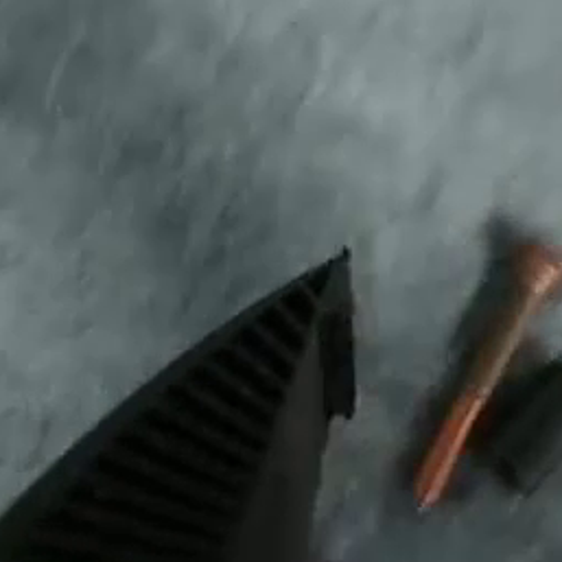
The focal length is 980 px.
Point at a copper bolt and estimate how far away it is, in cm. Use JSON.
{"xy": [541, 265], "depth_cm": 25.4}
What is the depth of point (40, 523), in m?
0.084
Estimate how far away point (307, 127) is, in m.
0.254
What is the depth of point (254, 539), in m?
0.090
